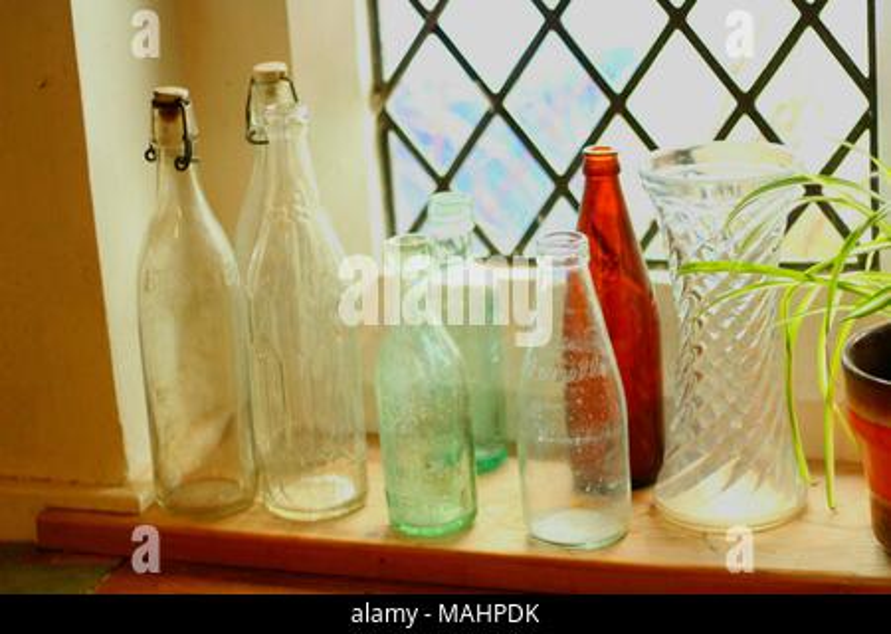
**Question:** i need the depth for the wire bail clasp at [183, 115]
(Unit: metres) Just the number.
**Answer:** 1.61

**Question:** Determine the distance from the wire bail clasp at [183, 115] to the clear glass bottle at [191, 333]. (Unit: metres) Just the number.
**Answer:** 0.17

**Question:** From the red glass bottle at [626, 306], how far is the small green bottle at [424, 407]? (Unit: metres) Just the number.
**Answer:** 0.16

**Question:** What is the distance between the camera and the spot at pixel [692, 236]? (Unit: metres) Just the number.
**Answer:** 1.60

